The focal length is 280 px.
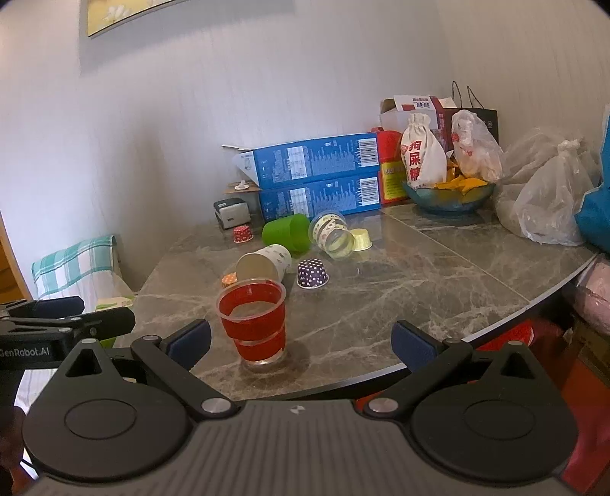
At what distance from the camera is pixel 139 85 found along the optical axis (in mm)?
708

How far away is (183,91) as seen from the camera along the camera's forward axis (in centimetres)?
75.3

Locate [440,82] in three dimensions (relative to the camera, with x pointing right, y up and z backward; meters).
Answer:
(0.543, 0.678, -0.870)

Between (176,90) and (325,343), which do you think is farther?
(176,90)

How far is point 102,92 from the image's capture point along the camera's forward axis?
0.681m

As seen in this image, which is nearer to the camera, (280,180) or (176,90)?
(280,180)

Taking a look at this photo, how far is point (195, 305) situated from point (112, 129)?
0.768 meters

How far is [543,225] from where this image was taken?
371 millimetres

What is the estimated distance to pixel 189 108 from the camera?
30.62 inches

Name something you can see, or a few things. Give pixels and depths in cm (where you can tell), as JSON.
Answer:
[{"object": "red clear plastic cup", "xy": [254, 322]}, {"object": "grey marble table", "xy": [439, 275], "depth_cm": 38.5}, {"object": "green cup", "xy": [288, 233], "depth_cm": 51.8}, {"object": "clear patterned cup", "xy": [332, 237]}, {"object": "white paper cup", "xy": [263, 263], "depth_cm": 39.6}]

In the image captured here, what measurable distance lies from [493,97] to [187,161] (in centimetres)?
109.1

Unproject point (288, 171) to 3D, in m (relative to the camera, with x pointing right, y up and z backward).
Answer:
(-0.035, 0.199, -0.658)

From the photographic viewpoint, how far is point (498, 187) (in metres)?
0.503

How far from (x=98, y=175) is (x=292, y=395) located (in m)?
0.984

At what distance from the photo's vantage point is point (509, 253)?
15.45 inches

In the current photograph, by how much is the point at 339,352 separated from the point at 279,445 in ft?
0.842

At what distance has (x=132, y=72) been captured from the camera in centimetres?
68.3
